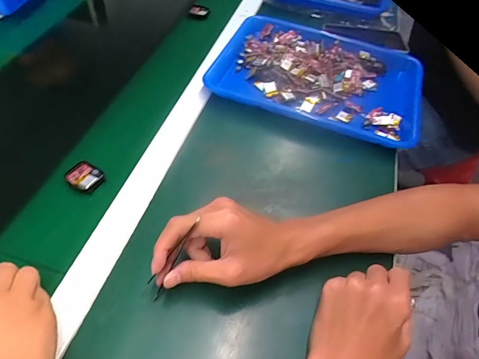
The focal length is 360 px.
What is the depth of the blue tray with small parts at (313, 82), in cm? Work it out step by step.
Edge pixels: (204, 74), (420, 131)
Actual span ≈ 37.8 cm
Span in the image = sqrt((420 - 204)^2 + (131 - 74)^2) = 223 px
Depth = focal length * actual span / span in the image = 360 * 37.8 / 223 = 61.0 cm
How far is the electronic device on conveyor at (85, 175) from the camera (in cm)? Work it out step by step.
Edge pixels: (73, 188), (96, 167)
Actual span ≈ 4.1 cm
Span in the image = sqrt((96 - 73)^2 + (188 - 167)^2) = 31 px
Depth = focal length * actual span / span in the image = 360 * 4.1 / 31 = 47.6 cm
